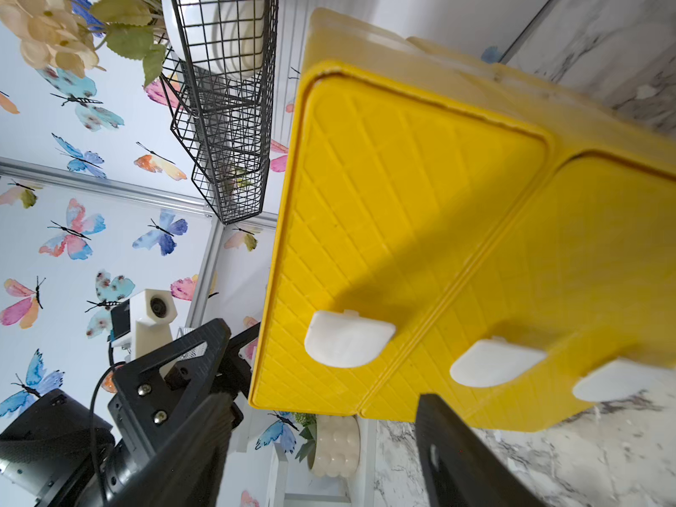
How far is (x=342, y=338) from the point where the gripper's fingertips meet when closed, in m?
0.033

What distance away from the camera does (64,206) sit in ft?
2.154

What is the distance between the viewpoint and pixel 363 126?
0.074m

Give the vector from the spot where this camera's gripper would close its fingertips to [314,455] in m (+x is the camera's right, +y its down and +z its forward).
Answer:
(-0.034, 0.273, 0.393)

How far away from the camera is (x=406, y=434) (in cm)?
40.6

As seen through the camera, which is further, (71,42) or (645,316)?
(71,42)

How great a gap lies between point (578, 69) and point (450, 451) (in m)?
0.316

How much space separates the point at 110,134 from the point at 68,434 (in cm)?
55.5

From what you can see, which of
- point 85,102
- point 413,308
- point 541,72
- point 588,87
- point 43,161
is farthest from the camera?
point 43,161

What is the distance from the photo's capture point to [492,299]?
0.402 ft

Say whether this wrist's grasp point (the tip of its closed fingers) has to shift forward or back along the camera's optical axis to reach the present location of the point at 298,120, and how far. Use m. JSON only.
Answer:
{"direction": "back", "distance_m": 0.023}

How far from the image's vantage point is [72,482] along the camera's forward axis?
194 millimetres

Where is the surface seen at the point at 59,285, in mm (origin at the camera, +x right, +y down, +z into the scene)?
(-660, 71, 617)

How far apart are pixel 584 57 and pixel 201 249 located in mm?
754

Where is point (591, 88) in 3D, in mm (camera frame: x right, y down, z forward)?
(201, -123, 244)

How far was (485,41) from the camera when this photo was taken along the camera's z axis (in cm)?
36.0

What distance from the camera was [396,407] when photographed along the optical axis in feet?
0.611

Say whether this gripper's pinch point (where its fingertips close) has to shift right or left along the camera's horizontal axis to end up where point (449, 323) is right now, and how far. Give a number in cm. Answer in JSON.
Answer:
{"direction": "right", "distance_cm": 5.7}

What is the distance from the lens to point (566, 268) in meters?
0.113

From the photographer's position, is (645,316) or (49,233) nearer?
(645,316)

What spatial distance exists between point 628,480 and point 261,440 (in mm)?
625

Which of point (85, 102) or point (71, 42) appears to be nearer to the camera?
point (71, 42)

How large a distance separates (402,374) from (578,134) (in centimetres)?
12.2

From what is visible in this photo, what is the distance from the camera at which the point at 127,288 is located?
25.83 inches

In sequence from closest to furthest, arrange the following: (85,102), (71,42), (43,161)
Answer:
1. (71,42)
2. (85,102)
3. (43,161)

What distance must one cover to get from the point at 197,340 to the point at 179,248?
635mm

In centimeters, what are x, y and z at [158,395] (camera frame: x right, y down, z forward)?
(-11.1, 8.2, 16.7)
